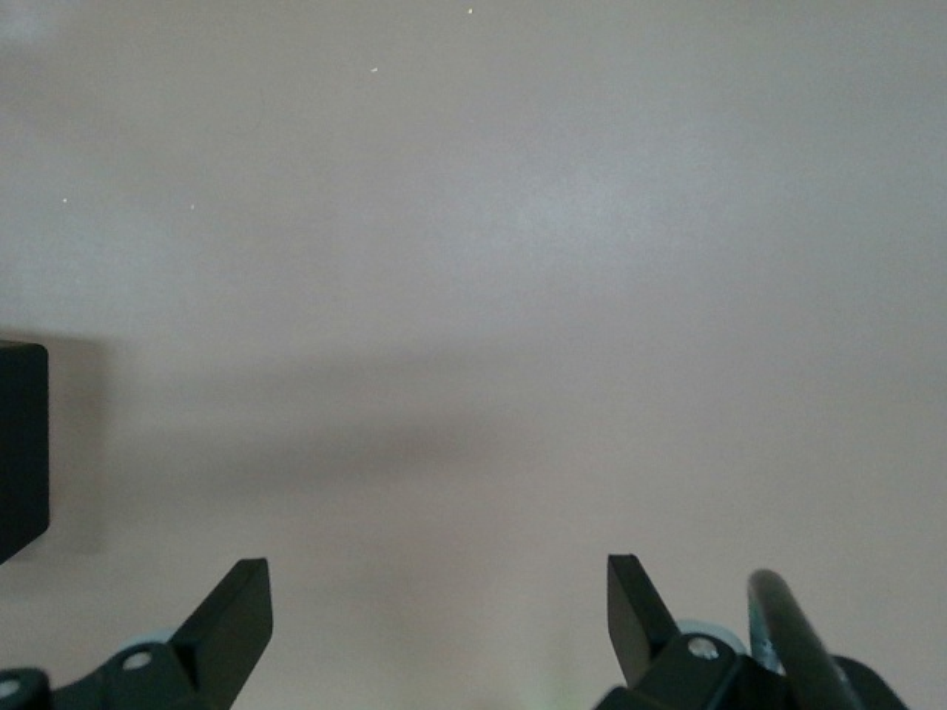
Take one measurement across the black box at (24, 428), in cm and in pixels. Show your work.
Real span ≈ 22.2 cm
Endpoints: (24, 343), (24, 546)
Span in pixels = 546 - 343 = 203 px
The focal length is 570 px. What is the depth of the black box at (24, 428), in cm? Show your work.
Distance = focal length · real span / span in pixels = 570 · 22.2 / 203 = 62.3 cm
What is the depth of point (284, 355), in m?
0.632
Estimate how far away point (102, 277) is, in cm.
62.4
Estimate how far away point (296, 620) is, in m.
0.678
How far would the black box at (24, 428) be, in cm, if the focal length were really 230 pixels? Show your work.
Distance = focal length · real span / span in pixels = 230 · 22.2 / 203 = 25.2 cm
